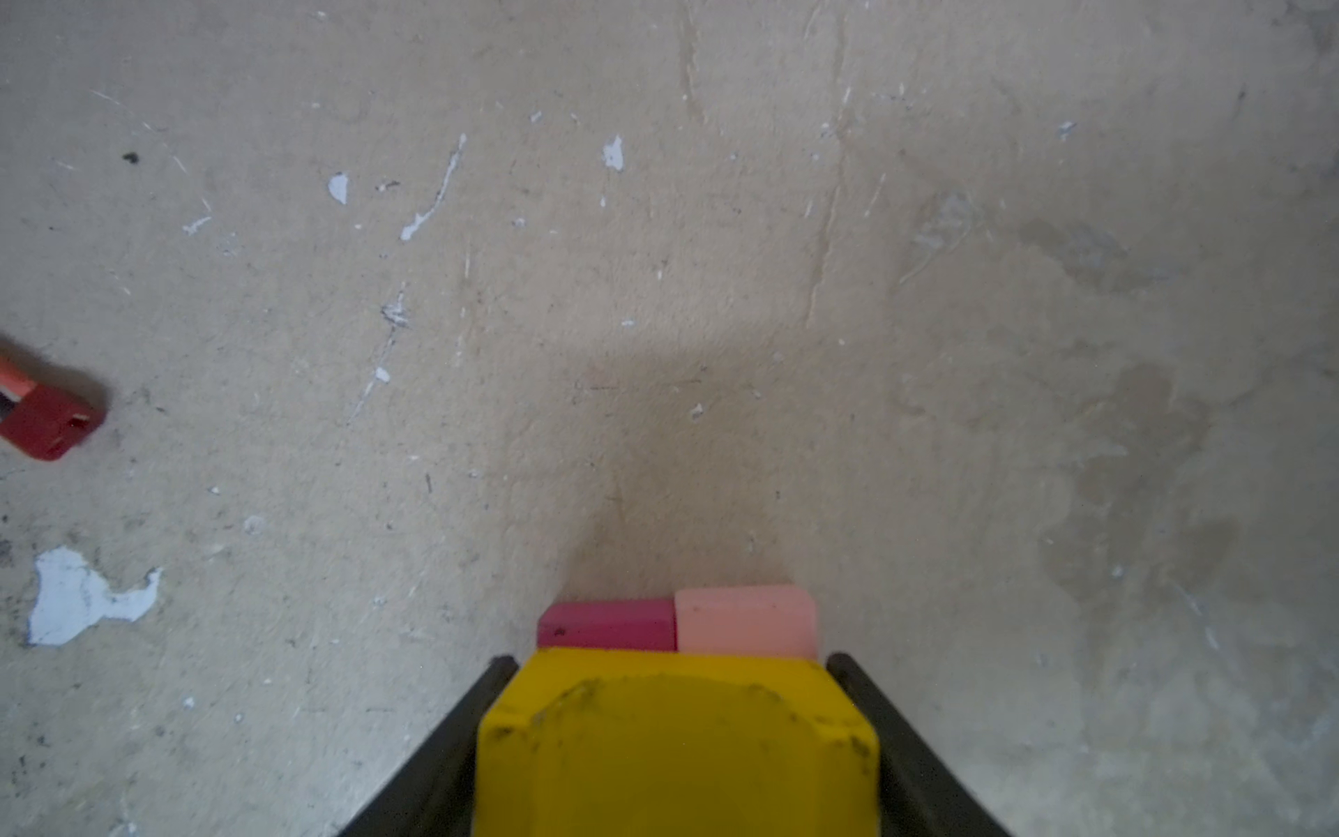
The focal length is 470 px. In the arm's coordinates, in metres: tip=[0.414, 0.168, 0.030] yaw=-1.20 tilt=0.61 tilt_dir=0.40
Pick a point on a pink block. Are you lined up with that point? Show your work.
Pink block: pixel (732, 620)
Going straight down, the gripper lands at: (664, 657)
Gap right in the image ~ 0.014 m
Gap up in the image ~ 0.012 m
Image right, in the arm's axes = (cos(yaw), sin(yaw)) = (cos(-1.20), sin(-1.20)) = (0.362, -0.932)
Image up, in the arm's axes = (-sin(yaw), cos(yaw)) = (0.932, 0.362)
Move = gap right * image right + gap up * image up = 0.014 * (0.362, -0.932) + 0.012 * (0.932, 0.362) = (0.016, -0.009) m
Target = tip + move = (0.414, 0.168) + (0.016, -0.009) = (0.430, 0.159) m
Distance to move = sqrt(0.016**2 + (-0.009)**2) = 0.018 m
Lined up (within 0.02 m)? 0.018 < 0.02, so yes
